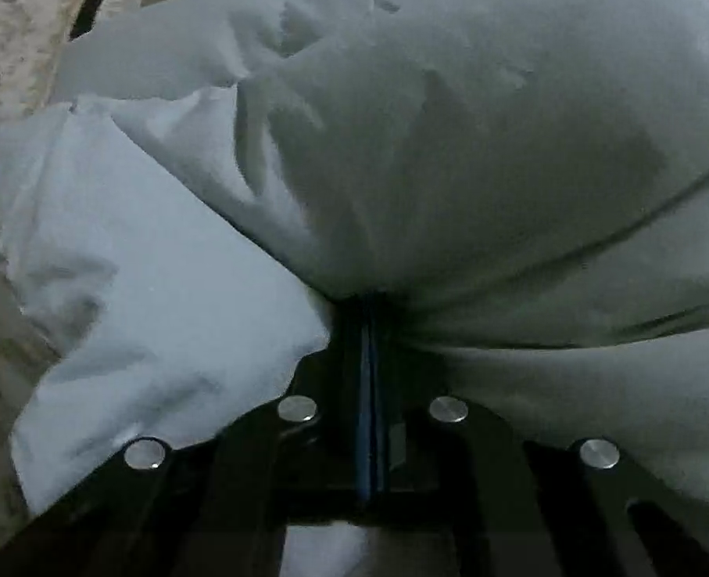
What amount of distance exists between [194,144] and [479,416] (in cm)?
8.6

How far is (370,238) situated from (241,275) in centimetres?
2.9

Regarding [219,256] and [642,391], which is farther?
[219,256]

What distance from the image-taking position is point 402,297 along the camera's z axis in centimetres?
11.2

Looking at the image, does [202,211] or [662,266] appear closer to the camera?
[662,266]

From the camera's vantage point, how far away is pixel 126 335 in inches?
3.50

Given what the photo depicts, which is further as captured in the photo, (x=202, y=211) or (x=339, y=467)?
(x=202, y=211)

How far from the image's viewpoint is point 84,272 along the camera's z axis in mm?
90

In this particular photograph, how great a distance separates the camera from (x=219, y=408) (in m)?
0.10

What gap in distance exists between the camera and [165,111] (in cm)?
11.0

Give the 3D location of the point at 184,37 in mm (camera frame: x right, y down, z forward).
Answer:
(-52, -74, 126)

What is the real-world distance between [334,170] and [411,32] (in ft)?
0.12

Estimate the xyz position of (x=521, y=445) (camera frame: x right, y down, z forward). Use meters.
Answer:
(0.026, 0.026, 0.073)

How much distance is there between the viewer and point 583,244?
9.4 centimetres

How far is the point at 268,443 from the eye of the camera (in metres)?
0.08

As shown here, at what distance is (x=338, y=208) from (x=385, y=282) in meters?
0.02

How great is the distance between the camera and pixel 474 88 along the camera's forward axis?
0.09 metres

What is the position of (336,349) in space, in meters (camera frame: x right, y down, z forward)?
(-0.004, 0.013, 0.105)

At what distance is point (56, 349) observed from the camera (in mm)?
91

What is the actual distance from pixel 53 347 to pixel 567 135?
11.7 cm

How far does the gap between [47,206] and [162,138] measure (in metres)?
0.03
